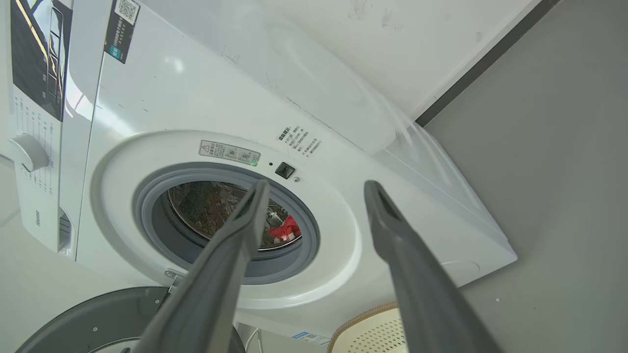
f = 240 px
Q1. Which is the closer of the two, the surface at [315, 110] or the surface at [576, 86]?
A1. the surface at [315, 110]

Q2. The surface at [210, 228] is it farther from camera than the surface at [216, 114]?
A2. yes

Q3. Along the viewing direction, how far away is the surface at [482, 258]? Roughly is fine.
A3. 440 millimetres

